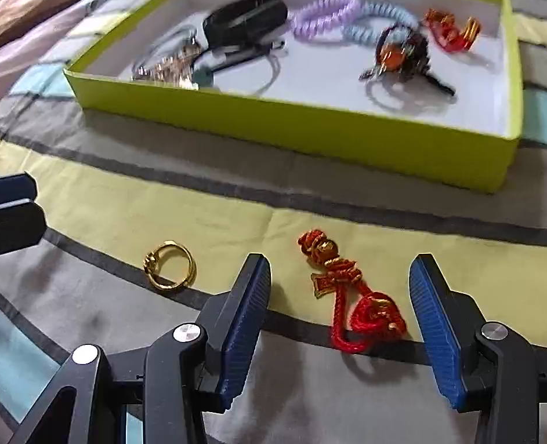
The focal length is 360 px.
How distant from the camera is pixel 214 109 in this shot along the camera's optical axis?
16.1 cm

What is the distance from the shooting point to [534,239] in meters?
0.113

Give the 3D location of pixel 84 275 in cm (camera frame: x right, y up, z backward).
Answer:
(-9.3, -2.8, -15.6)

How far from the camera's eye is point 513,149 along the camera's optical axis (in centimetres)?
10.4

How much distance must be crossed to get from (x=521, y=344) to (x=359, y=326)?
51 mm

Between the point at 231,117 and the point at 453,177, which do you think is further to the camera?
the point at 231,117

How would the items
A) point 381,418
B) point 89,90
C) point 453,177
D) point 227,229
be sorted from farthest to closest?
point 89,90 > point 227,229 > point 453,177 > point 381,418

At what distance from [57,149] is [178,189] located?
0.121 m

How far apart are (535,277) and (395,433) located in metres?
0.076

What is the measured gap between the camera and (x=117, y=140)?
20.2cm

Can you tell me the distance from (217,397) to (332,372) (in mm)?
53

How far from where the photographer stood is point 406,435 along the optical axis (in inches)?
3.70

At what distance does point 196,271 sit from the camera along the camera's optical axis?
14.5 cm

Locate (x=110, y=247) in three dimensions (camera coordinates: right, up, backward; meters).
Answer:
(-0.080, -0.014, -0.162)

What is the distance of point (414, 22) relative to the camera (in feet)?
0.634

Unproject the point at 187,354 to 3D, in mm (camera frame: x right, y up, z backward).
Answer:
(-21, -31, -77)

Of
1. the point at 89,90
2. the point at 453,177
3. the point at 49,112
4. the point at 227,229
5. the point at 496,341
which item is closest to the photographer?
the point at 496,341

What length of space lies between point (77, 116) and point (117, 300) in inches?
6.27

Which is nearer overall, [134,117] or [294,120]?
[294,120]

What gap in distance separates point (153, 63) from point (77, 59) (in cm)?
6.2

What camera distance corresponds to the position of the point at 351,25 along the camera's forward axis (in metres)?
0.203

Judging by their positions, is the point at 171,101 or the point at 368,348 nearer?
the point at 368,348

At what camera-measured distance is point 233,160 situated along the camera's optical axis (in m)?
0.171
